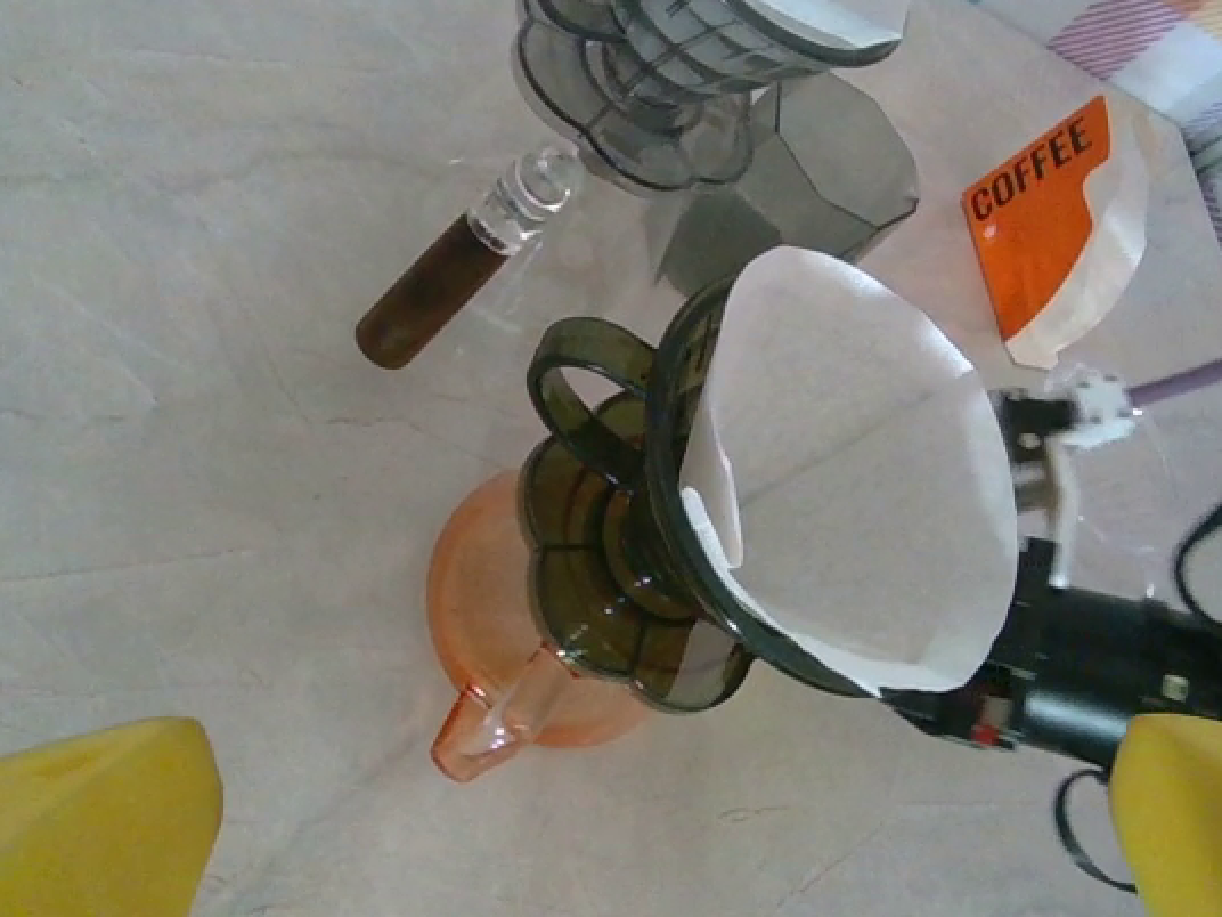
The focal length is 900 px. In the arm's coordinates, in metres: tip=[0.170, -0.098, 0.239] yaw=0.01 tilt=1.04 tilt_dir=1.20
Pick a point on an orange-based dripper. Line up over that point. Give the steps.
Orange-based dripper: at (520, 696)
Going straight down, the gripper lands at: (255, 843)
Error right in the picture ≈ 0.052 m
Error up in the picture ≈ 0.037 m
Picture right, in the arm's axes = (cos(yaw), sin(yaw)) = (cos(0.01), sin(0.01)) = (1.000, 0.010)
Picture up, in the arm's axes = (-sin(yaw), cos(yaw)) = (-0.010, 1.000)
Move = error right × picture right + error up × picture up = 0.052 × (1.000, 0.010) + 0.037 × (-0.010, 1.000) = (0.052, 0.038) m
Target = tip + move = (0.170, -0.098) + (0.052, 0.038) = (0.222, -0.060) m
Distance to move = √(0.052² + 0.038²) = 0.064 m
Lined up before moving (within 0.02 m)? 0.064 ≥ 0.02, so no
